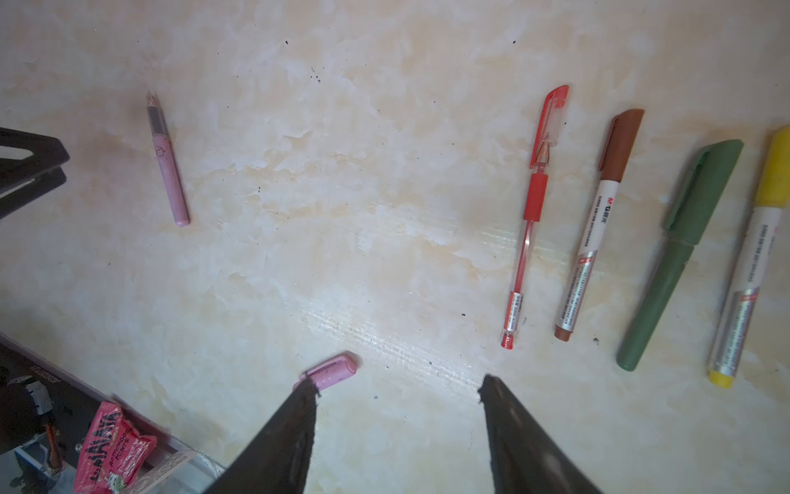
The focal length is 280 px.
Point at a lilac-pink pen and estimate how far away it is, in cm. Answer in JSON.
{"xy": [163, 148], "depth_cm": 25.9}
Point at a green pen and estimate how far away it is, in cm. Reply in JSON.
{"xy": [700, 191], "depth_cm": 16.0}
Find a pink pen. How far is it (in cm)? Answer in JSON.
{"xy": [552, 115], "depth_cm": 18.5}
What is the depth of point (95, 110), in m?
0.289
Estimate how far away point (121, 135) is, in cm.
28.2
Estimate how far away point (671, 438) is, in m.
0.177
